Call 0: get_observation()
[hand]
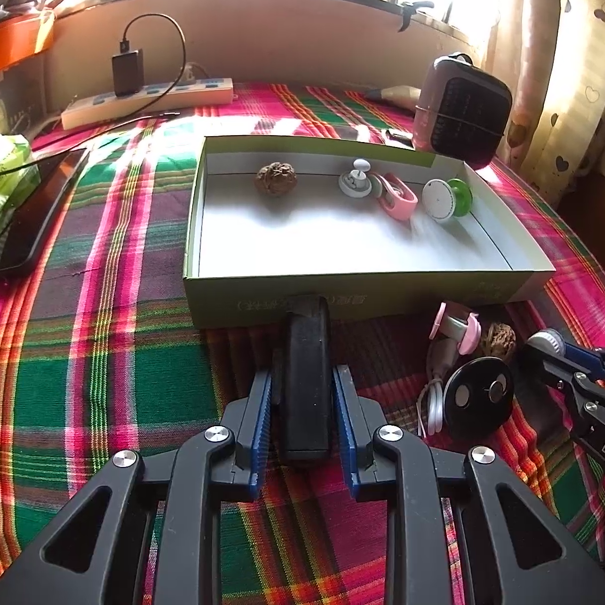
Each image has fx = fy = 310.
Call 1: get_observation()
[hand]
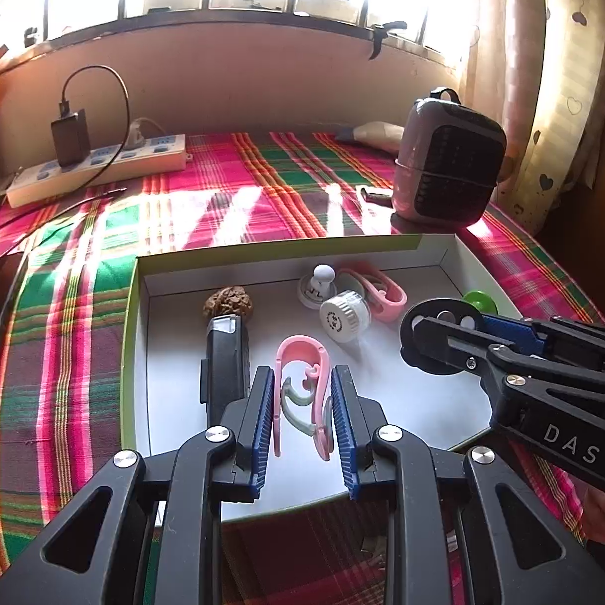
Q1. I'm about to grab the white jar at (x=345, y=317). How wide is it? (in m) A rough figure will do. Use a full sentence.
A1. The physical width of the white jar at (x=345, y=317) comes out to 0.03 m.

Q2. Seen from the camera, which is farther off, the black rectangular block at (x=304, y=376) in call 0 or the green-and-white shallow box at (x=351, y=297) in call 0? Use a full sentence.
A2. Of the black rectangular block at (x=304, y=376) in call 0 and the green-and-white shallow box at (x=351, y=297) in call 0, the more distant from the viewpoint is the green-and-white shallow box.

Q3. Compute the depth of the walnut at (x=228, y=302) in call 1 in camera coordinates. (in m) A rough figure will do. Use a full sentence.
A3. The walnut at (x=228, y=302) in call 1 sits 0.17 m from the camera.

